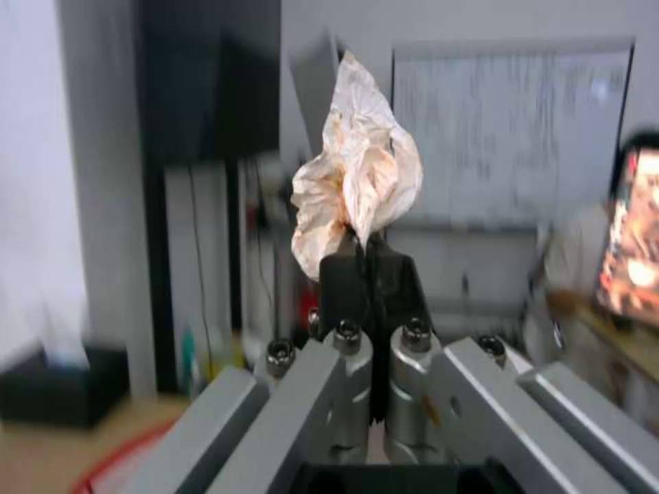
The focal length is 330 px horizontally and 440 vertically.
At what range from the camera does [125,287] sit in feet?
2.856

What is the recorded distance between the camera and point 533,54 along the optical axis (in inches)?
89.26

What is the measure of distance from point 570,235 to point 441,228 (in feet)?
4.112

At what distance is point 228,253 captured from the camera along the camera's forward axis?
4.506 ft

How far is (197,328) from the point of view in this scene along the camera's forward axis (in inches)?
44.84

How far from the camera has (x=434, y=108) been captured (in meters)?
2.424

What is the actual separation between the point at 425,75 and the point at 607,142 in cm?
131.9

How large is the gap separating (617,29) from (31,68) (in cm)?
298.6

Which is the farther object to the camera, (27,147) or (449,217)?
(449,217)

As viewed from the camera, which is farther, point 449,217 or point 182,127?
point 449,217

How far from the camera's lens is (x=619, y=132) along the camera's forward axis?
227.5cm

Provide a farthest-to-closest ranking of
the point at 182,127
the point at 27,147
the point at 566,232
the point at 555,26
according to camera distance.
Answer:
the point at 555,26 → the point at 566,232 → the point at 182,127 → the point at 27,147

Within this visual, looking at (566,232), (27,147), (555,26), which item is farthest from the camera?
(555,26)

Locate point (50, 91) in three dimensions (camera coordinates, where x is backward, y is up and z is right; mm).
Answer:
(-691, 243, -585)

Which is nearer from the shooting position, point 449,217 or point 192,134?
point 192,134

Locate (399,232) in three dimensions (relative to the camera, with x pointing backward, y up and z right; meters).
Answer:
(-2.779, 0.087, 0.577)

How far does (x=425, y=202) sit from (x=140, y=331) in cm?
209.1

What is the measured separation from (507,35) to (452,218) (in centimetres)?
101.2

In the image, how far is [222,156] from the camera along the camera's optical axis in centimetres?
110.8

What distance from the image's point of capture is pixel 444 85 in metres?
2.387

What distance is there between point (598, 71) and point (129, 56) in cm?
275.1

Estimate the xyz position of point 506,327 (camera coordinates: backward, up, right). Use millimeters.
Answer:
(-2756, -509, 1466)

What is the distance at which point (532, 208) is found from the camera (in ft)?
8.091
